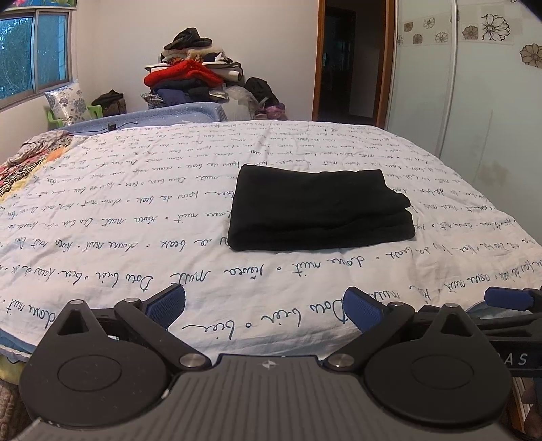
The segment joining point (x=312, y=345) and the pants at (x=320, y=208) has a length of 19.2 cm.
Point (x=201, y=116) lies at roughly 125.3 cm from the camera.
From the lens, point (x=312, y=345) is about 19.7 cm away.
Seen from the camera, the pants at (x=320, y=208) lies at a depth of 33.7 cm.
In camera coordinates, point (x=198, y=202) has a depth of 40.2 cm.
